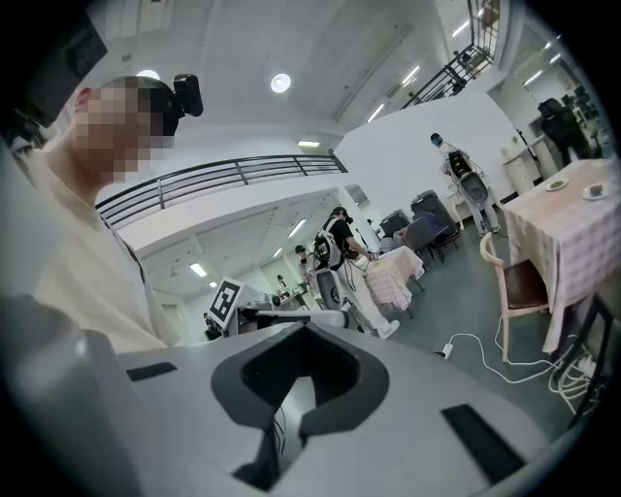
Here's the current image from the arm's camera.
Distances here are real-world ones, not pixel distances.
[request] distance point (x=348, y=209) and point (x=267, y=215)
[reply] Roughly 202 cm.
[request] distance point (x=337, y=164) and point (x=343, y=266)
[reply] Roughly 389 cm.
[request] distance point (x=261, y=236) and point (x=265, y=139)
[reply] Roughly 271 cm.
[request] Taking point (x=261, y=236) as the reference, how far behind it is point (x=347, y=129) in depth?
[reply] Roughly 124 cm.
[request] what depth is point (x=343, y=266) at
[reply] Roughly 155 cm.
[request] Between point (x=265, y=139) and point (x=337, y=164), which is further from where the shot was taken?
[reply] Point (x=337, y=164).
[request] What distance is point (x=348, y=209) from the camera at?
[reply] Roughly 356 cm.
